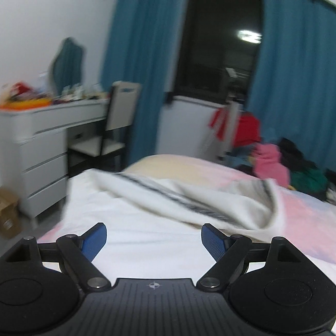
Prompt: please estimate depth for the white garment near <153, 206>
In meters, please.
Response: In camera coordinates, the white garment near <153, 206> has a depth of 0.427 meters.

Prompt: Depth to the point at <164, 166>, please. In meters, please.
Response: From the viewpoint of this photo, the point at <164, 166> is 0.727 meters away.

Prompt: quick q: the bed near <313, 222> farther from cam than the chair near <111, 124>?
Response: No

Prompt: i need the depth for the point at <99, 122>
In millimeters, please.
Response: Along the camera's viewing axis, the point at <99, 122> is 2044 millimeters out.

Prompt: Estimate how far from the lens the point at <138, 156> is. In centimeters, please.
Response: The point at <138, 156> lies at roughly 202.7 centimeters from the camera.

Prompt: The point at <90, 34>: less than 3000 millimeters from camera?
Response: Yes

